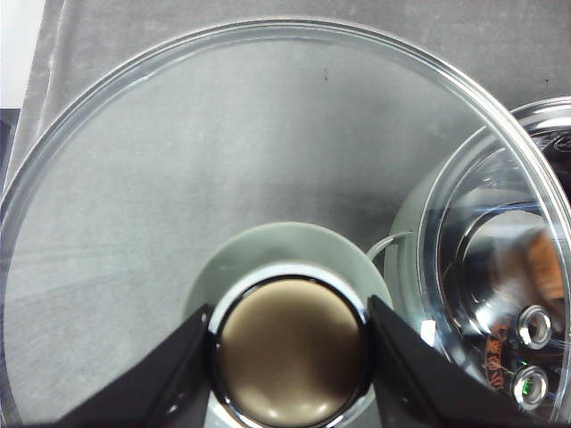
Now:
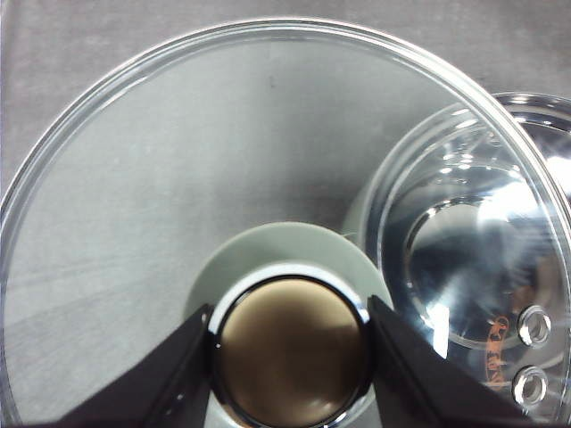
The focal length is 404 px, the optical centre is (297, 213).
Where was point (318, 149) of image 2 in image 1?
[368, 144]
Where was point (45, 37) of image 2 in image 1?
[106, 20]
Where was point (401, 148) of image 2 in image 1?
[464, 148]
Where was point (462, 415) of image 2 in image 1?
on the gripper
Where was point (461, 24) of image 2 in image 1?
[527, 22]
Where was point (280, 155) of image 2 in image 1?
[330, 149]
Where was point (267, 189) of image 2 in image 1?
[314, 182]
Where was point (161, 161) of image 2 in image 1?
[211, 149]
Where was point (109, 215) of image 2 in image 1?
[159, 198]
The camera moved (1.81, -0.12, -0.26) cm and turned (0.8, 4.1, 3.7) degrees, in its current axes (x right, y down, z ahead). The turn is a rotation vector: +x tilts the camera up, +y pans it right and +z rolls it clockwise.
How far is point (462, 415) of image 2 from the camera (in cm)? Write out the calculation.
Match in image 1: it moves with the camera, so can't triangulate
Estimated depth ≈ 5.9 cm
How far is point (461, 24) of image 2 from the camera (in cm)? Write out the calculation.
Match in image 1: (527, 22)
Lens distortion: small
Corrected for the turn = (527, 22) rotated by (-0.8, -4.1, -3.7) degrees = (477, 23)
Disparity in x = 477 − 461 = 16 px
Pixels from centre = 477 − 297 = 180 px
Depth = (focal length × move right − pixels from centre × move ahead) ÷ disparity = (404 × 1.81 − 180 × (-0.26)) ÷ 16 = (731.24 − (-46.8)) ÷ 16 = 778.04 ÷ 16 = 48.6 cm
